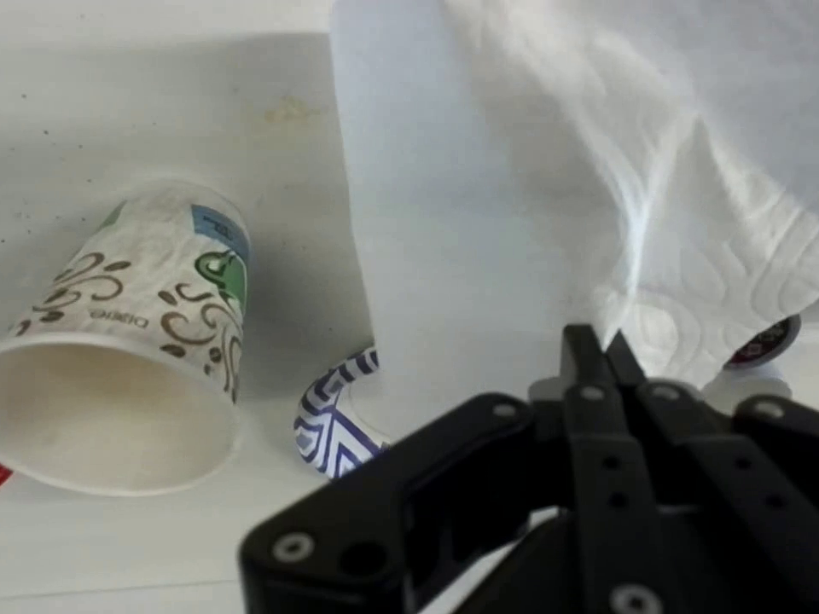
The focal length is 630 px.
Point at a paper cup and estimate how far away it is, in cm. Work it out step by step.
Location: (143, 298)
Edge pixels: (55, 280), (230, 451)
Size in pixels = √((230 − 55)² + (451 − 280)²) = 245 px
Actual size ≈ 8.5 cm
Distance from the camera = focal length × actual size / size in pixels = 630 × 8.5 / 245 = 21.9 cm
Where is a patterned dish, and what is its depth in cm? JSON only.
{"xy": [334, 425], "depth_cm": 38.0}
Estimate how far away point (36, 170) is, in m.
0.271
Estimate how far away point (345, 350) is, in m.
0.363
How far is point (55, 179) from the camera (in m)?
0.275
